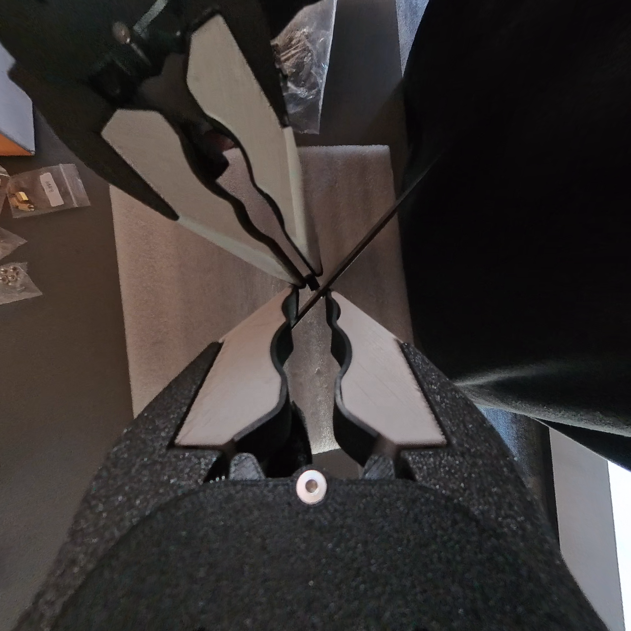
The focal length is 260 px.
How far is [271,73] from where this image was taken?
101 millimetres

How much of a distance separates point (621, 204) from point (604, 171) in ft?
0.06

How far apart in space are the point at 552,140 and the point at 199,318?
282 millimetres

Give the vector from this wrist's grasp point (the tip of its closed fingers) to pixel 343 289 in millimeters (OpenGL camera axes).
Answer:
(30, 13, -124)

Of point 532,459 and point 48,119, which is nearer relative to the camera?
point 48,119

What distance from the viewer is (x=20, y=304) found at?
0.24 m

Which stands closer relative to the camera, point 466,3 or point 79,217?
point 466,3

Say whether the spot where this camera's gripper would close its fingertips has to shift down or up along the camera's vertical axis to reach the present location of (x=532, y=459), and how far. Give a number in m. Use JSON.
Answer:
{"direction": "down", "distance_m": 0.739}

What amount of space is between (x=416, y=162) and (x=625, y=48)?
0.17 m

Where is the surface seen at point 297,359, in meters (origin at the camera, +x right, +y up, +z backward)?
(-0.018, -0.045, -0.267)

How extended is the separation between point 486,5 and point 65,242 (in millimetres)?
371

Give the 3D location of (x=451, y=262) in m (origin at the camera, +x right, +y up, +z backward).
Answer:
(0.114, 0.044, -0.221)

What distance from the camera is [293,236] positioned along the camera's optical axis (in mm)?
122

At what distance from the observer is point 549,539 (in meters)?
0.05

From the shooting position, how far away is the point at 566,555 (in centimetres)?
131.7

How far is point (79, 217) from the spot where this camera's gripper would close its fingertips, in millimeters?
250

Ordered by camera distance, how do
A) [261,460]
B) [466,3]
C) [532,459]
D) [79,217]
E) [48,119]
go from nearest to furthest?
[261,460] → [48,119] → [466,3] → [79,217] → [532,459]

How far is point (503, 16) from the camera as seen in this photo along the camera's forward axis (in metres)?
0.16

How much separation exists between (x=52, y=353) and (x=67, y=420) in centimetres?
6.2

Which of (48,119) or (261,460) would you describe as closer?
(261,460)

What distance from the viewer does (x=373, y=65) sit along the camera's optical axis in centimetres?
29.1

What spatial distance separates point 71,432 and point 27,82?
263mm

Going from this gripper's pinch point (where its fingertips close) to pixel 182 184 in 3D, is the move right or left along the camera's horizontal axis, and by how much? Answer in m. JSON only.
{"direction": "left", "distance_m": 0.056}

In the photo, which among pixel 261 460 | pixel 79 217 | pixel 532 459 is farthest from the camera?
pixel 532 459

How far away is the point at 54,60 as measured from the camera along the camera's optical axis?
0.310 feet

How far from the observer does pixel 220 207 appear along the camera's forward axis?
0.381 feet

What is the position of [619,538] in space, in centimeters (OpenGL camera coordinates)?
(127.8, -94.1, -111.5)
